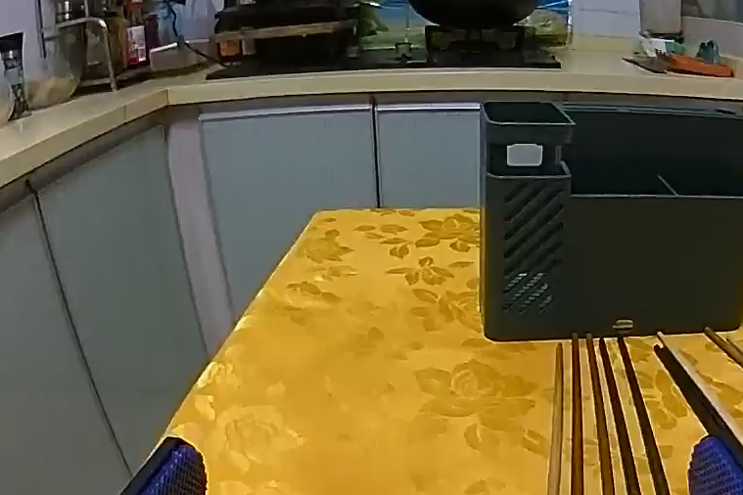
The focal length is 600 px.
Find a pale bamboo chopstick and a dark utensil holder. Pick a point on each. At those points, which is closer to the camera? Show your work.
Pale bamboo chopstick: pixel (552, 488), depth: about 30.4 cm
Dark utensil holder: pixel (618, 219), depth: about 39.9 cm
Comparison: 30.4 < 39.9
Closer to the camera: pale bamboo chopstick
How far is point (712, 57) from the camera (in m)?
1.119
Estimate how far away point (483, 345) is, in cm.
43.9
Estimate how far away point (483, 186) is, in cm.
40.0
